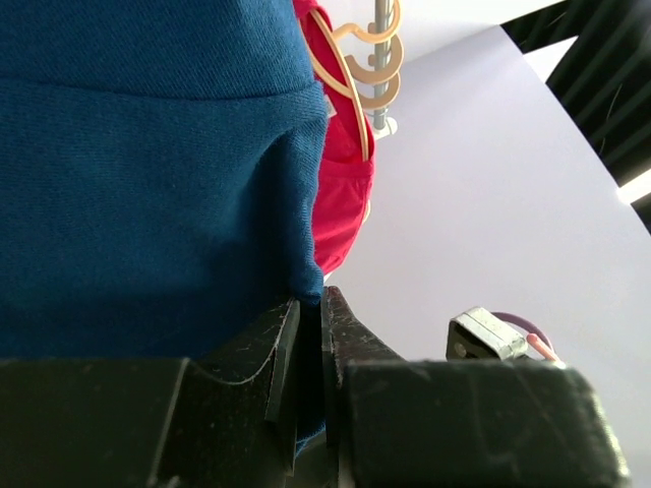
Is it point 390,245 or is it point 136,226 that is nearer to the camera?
point 136,226

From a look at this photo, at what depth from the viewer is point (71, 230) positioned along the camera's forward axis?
106 millimetres

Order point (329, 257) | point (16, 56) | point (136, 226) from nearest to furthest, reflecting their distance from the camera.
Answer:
point (16, 56) → point (136, 226) → point (329, 257)

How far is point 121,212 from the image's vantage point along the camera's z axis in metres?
0.108

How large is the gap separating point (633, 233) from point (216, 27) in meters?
0.903

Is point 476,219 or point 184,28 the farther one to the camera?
point 476,219

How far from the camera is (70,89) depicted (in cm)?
9.0

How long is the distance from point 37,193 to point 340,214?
1.219 feet

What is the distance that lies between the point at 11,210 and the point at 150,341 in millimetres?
58

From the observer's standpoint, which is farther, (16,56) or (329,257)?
(329,257)

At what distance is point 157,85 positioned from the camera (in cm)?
9.4

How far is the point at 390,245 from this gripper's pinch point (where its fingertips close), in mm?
670

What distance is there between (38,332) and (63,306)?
15mm

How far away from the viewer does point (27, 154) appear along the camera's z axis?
93 millimetres

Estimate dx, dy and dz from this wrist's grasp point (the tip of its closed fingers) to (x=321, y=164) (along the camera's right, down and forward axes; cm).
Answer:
(-0.1, -11.3, 30.2)

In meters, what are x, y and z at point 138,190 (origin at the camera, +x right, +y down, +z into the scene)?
(-0.051, -0.016, 0.106)

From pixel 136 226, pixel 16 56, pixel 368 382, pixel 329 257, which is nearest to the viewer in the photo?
pixel 368 382

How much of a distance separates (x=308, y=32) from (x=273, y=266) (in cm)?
38.6

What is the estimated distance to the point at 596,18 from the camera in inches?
69.50

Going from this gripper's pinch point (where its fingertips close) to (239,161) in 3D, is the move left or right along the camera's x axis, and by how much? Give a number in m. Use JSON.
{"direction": "left", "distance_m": 0.019}

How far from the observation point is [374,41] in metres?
0.445

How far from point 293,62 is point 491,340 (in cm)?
19.3

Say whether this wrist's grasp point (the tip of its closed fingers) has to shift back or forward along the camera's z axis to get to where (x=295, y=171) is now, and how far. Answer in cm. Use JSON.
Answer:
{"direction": "back", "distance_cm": 3.3}

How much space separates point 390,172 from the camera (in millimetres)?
841

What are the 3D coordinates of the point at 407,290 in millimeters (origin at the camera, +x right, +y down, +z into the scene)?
(155, 80, 784)

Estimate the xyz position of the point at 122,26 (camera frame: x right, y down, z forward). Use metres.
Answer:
(-0.046, -0.050, 0.088)

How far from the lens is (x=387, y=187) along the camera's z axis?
0.834m
